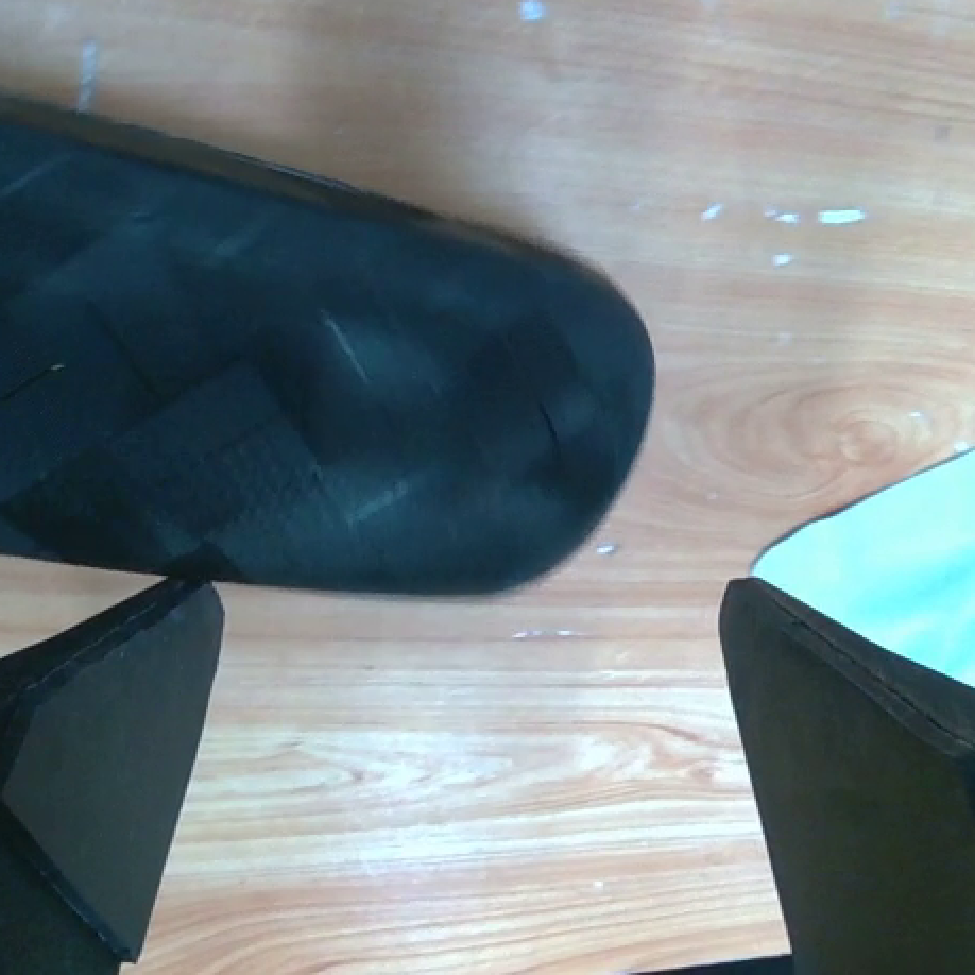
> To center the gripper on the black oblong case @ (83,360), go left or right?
Left.
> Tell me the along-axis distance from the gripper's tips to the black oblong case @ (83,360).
Around 15 mm.
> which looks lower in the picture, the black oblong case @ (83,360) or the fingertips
The fingertips.
